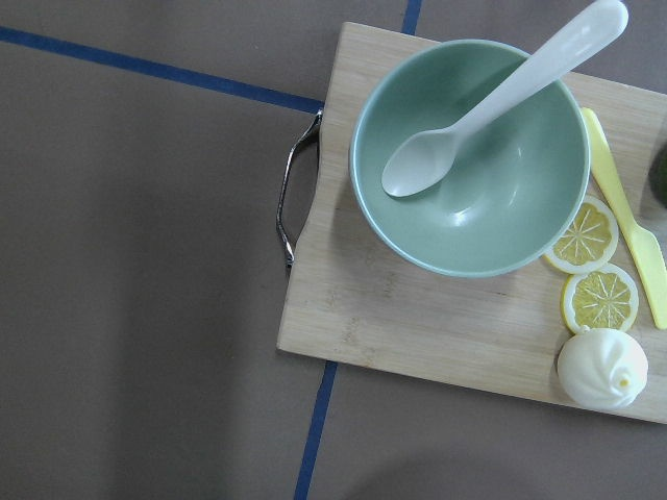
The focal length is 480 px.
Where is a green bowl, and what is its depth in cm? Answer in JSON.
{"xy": [508, 198], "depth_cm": 31.7}
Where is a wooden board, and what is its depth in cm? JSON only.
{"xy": [362, 306], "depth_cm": 34.8}
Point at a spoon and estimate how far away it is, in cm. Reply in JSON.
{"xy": [422, 160], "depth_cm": 31.2}
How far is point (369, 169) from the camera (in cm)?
30.4
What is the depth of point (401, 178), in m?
0.318
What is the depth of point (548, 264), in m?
0.356
